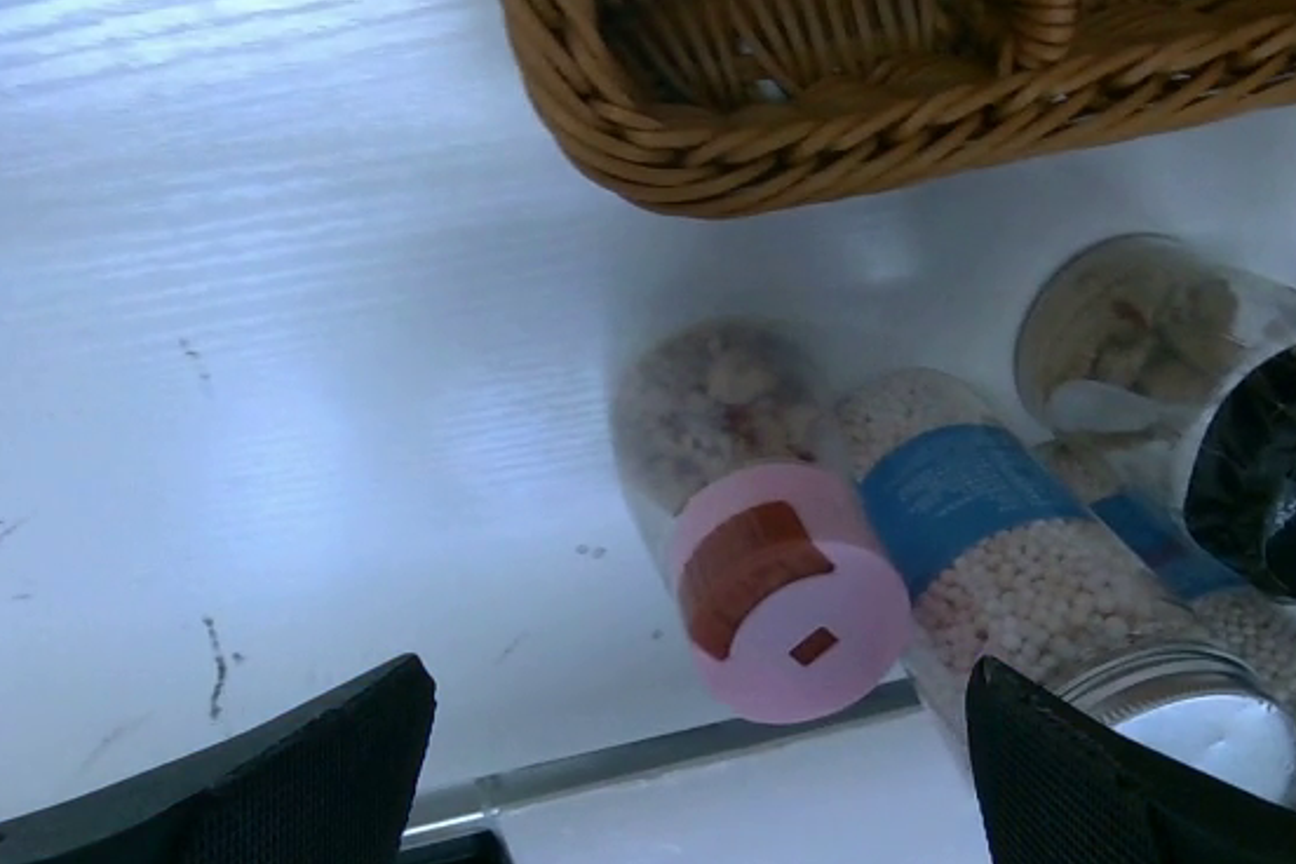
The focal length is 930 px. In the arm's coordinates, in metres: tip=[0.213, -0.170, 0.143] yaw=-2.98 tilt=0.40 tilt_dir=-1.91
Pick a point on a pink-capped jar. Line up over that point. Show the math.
Pink-capped jar: pixel (780, 576)
Where the gripper would land: (618, 385)
Error right in the picture ≈ 0.022 m
Error up in the picture ≈ -0.003 m
Picture right, in the arm's axes = (cos(yaw), sin(yaw)) = (cos(-2.98), sin(-2.98)) = (-0.987, -0.161)
Picture up, in the arm's axes = (-sin(yaw), cos(yaw)) = (0.161, -0.987)
Move = error right × picture right + error up × picture up = 0.022 × (-0.987, -0.161) + (-0.003) × (0.161, -0.987) = (-0.022, -0.001) m
New position = tip + move = (0.213, -0.170) + (-0.022, -0.001) = (0.191, -0.171) m
Distance to move = √((-0.022)² + (-0.001)²) = 0.022 m
Lined up before the move (within 0.02 m)? 0.022 ≥ 0.02, so no
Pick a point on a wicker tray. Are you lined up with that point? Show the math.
Wicker tray: pixel (968, 83)
Where the gripper would land: (618, 385)
Error right in the picture ≈ 0.070 m
Error up in the picture ≈ 0.080 m
Picture right, in the arm's axes = (cos(yaw), sin(yaw)) = (cos(-2.98), sin(-2.98)) = (-0.987, -0.161)
Picture up, in the arm's axes = (-sin(yaw), cos(yaw)) = (0.161, -0.987)
Move = error right × picture right + error up × picture up = 0.070 × (-0.987, -0.161) + 0.080 × (0.161, -0.987) = (-0.056, -0.090) m
New position = tip + move = (0.213, -0.170) + (-0.056, -0.090) = (0.157, -0.260) m
Distance to move = √((-0.056)² + (-0.090)²) = 0.106 m
Lined up (within 0.02 m)? 0.106 ≥ 0.02, so no
